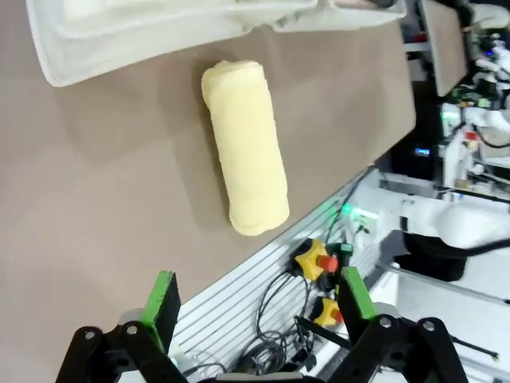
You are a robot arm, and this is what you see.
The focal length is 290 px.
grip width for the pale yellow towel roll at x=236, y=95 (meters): 0.069
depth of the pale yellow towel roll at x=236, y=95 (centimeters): 30.4
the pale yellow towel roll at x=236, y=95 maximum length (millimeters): 206
